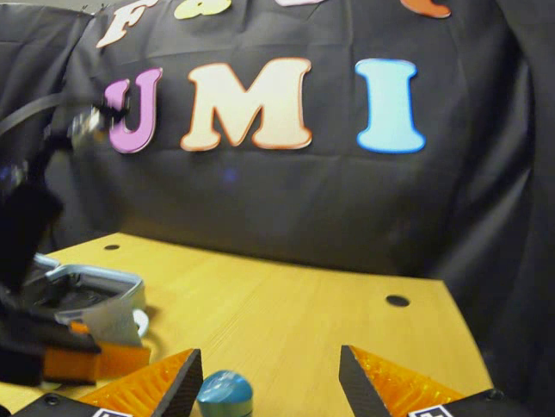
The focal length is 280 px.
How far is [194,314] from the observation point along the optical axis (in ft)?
1.57

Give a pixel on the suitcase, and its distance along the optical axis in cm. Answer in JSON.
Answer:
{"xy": [83, 289], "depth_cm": 45.7}

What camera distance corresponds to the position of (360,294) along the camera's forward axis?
0.60 metres

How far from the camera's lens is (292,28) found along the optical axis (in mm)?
698

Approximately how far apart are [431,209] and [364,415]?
69.7 centimetres

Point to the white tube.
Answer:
[141, 322]

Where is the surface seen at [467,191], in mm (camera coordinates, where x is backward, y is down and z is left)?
(-635, -65, -523)

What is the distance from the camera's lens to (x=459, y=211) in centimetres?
65.1

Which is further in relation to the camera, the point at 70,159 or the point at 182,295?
the point at 70,159

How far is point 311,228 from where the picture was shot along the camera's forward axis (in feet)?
2.43

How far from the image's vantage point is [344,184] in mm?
705

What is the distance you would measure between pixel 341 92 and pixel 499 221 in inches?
24.28

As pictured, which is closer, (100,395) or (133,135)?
(100,395)

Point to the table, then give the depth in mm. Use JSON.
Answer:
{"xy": [307, 310], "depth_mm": 519}

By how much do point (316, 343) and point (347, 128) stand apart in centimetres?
58.1

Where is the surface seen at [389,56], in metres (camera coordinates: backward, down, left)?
(-0.644, -0.507, -0.322)

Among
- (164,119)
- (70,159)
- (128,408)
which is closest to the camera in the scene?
(128,408)

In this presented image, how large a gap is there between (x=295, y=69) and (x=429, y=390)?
32.75 inches

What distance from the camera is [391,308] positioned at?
0.53 meters

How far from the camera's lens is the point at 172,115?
31.01 inches
